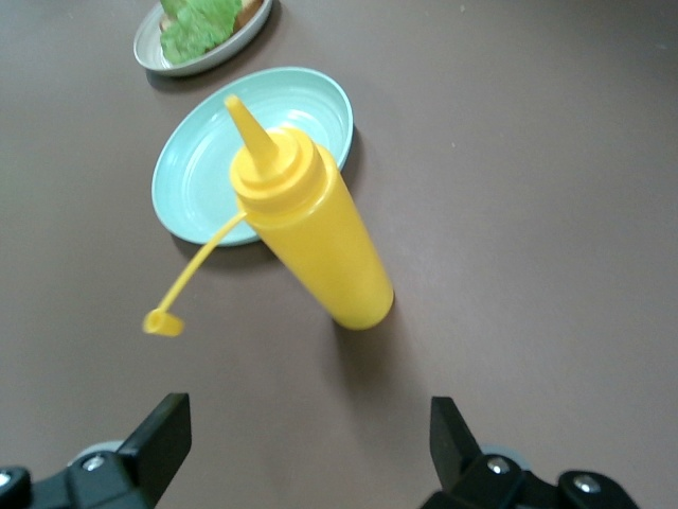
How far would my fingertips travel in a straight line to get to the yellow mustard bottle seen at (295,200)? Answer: 8.2 centimetres
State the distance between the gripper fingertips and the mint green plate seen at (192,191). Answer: 28.5 centimetres
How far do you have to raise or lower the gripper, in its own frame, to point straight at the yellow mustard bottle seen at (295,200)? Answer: up by 8.1 centimetres
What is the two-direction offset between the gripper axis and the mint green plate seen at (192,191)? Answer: left by 12.8 centimetres, up by 9.4 centimetres
